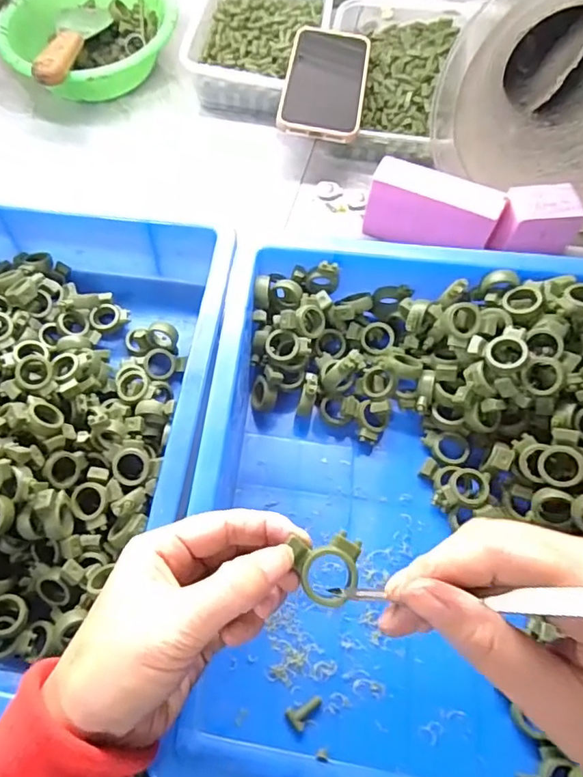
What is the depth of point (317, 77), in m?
0.533
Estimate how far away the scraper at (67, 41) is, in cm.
59.8
